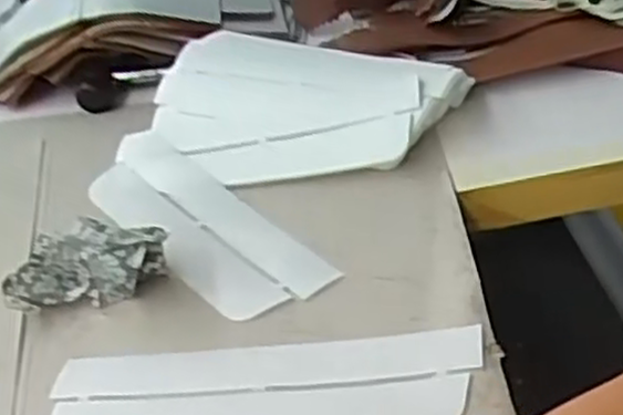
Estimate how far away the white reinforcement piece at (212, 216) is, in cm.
55.8
